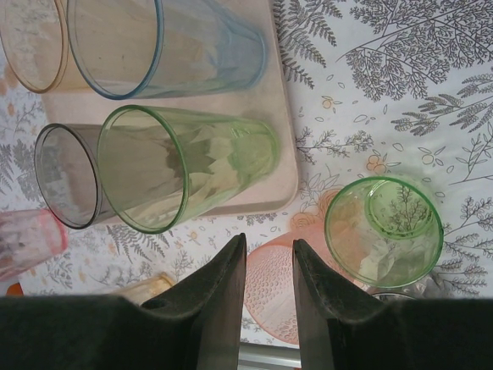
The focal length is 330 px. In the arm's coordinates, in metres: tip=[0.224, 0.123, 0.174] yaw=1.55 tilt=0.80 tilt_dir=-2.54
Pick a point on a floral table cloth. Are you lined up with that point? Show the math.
Floral table cloth: pixel (418, 88)
Going straight down, the gripper lands at: (337, 204)
Gap right in the picture ≈ 0.031 m
Gap up in the picture ≈ 0.078 m
Picture right, in the arm's axes = (cos(yaw), sin(yaw)) = (cos(1.55), sin(1.55)) = (0.021, 1.000)
Picture up, in the arm's axes = (-sin(yaw), cos(yaw)) = (-1.000, 0.021)
Move = gap right · picture right + gap up · picture up = 0.031 · (0.021, 1.000) + 0.078 · (-1.000, 0.021) = (-0.077, 0.033) m
Goal = tip + move = (0.224, 0.123) + (-0.077, 0.033) = (0.147, 0.156) m
Distance to move = √((-0.077)² + 0.033²) = 0.084 m
Lined up (within 0.02 m)? 0.084 ≥ 0.02, so no
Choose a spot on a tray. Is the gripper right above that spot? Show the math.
Tray: pixel (264, 102)
Going straight down, the gripper lands at: (337, 204)
Gap right in the picture ≈ -0.100 m
Gap up in the picture ≈ 0.070 m
Picture right, in the arm's axes = (cos(yaw), sin(yaw)) = (cos(1.55), sin(1.55)) = (0.021, 1.000)
Picture up, in the arm's axes = (-sin(yaw), cos(yaw)) = (-1.000, 0.021)
Move = gap right · picture right + gap up · picture up = -0.100 · (0.021, 1.000) + 0.070 · (-1.000, 0.021) = (-0.072, -0.099) m
Goal = tip + move = (0.224, 0.123) + (-0.072, -0.099) = (0.152, 0.024) m
Distance to move = √((-0.072)² + (-0.099)²) = 0.122 m
Lined up (within 0.02 m)? 0.122 ≥ 0.02, so no
